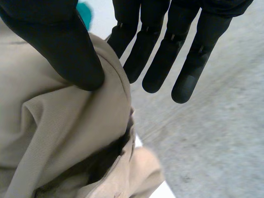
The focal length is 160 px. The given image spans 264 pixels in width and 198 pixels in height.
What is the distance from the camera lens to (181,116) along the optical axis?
63.8cm

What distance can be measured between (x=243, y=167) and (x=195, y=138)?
164 mm

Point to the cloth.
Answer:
(54,132)

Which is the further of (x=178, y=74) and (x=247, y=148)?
(x=178, y=74)

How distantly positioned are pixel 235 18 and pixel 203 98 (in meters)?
0.346

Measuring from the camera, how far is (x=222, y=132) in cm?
56.5

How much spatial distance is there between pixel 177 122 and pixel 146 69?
0.284 meters

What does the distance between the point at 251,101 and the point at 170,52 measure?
569mm

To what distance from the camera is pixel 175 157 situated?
0.614m

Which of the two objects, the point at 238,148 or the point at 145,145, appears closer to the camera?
the point at 238,148

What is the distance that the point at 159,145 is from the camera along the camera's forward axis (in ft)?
2.136

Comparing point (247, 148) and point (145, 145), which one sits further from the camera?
point (145, 145)

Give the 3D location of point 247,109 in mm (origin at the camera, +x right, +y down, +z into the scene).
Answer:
(396, 41, 548)

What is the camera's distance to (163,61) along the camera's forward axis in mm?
128

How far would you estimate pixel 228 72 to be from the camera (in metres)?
0.600

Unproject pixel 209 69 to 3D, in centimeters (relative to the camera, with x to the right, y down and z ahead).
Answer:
(31.0, -11.2, 63.3)

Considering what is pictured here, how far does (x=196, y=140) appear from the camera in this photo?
0.596 meters

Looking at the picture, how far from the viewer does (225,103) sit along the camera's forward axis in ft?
1.911
